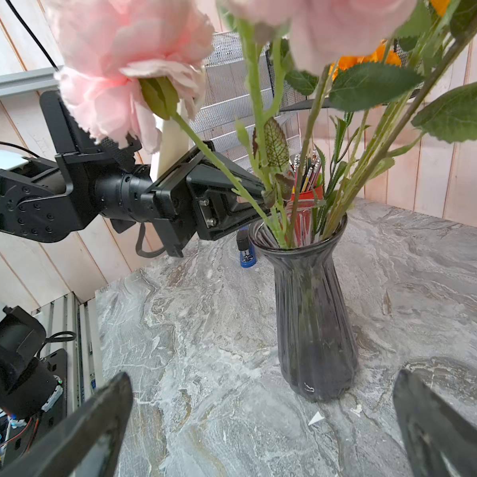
(1) How big is the gap between the gripper tips and the vase near x=316, y=336?
(1) 36.2 cm
(2) 20.5 cm
Solution: (2) 20.5 cm
